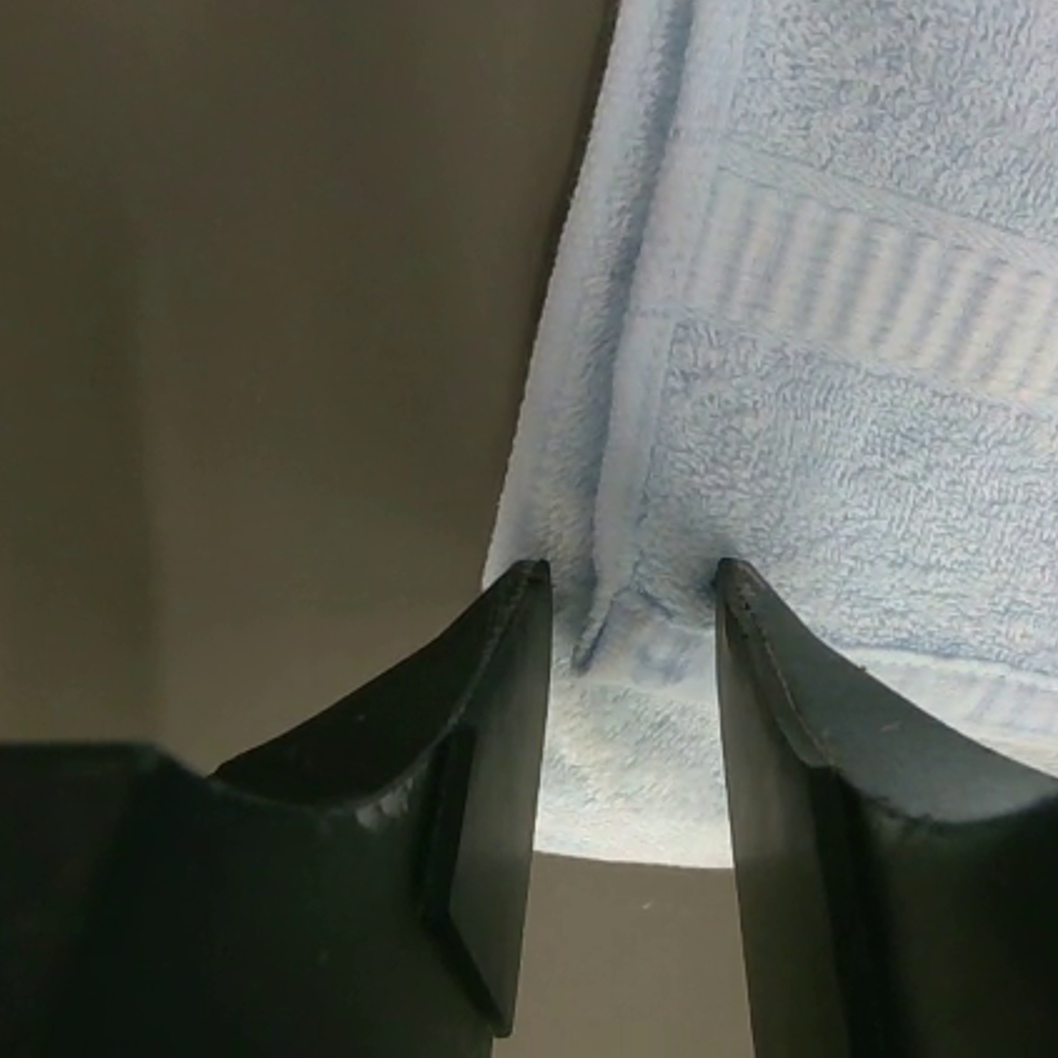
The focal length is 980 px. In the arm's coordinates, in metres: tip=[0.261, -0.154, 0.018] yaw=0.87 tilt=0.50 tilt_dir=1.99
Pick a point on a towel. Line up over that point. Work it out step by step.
Towel: at (979, 306)
Going straight down, the gripper lands at: (620, 565)
Gap right in the image ≈ 0.053 m
Gap up in the image ≈ 0.040 m
Image right, in the arm's axes = (cos(yaw), sin(yaw)) = (cos(0.87), sin(0.87)) = (0.645, 0.764)
Image up, in the arm's axes = (-sin(yaw), cos(yaw)) = (-0.764, 0.645)
Move = gap right × image right + gap up × image up = 0.053 × (0.645, 0.764) + 0.040 × (-0.764, 0.645) = (0.004, 0.066) m
Goal = tip + move = (0.261, -0.154) + (0.004, 0.066) = (0.265, -0.088) m
Distance to move = √(0.004² + 0.066²) = 0.066 m
Lined up before the move (within 0.02 m)? 0.066 ≥ 0.02, so no
